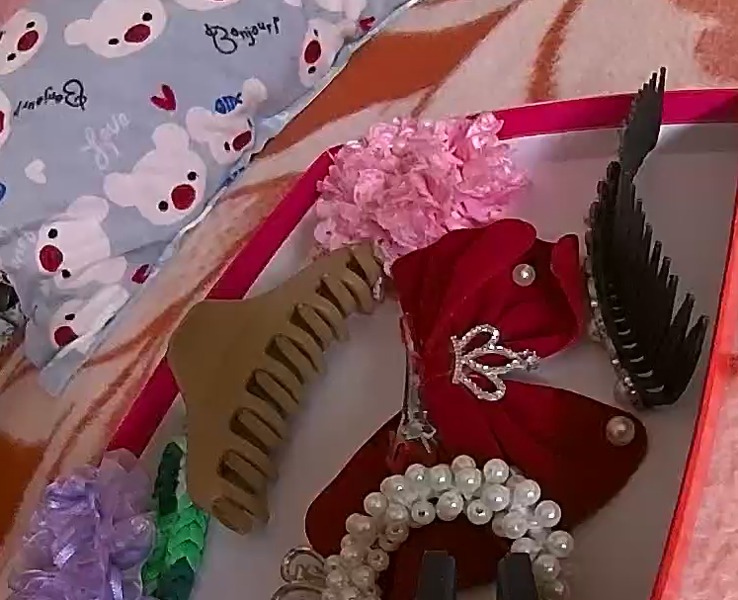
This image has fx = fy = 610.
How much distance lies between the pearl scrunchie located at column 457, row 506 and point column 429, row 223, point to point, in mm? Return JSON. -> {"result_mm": 115}
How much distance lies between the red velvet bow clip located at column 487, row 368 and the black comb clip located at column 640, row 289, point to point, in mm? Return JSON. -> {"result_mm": 48}
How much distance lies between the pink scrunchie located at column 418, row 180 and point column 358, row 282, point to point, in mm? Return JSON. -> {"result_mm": 44}
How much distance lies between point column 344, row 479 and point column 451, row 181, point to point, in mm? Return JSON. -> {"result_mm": 115}
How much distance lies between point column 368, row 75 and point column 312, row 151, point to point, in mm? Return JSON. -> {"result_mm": 94}
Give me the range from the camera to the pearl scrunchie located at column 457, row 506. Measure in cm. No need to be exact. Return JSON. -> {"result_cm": 13}
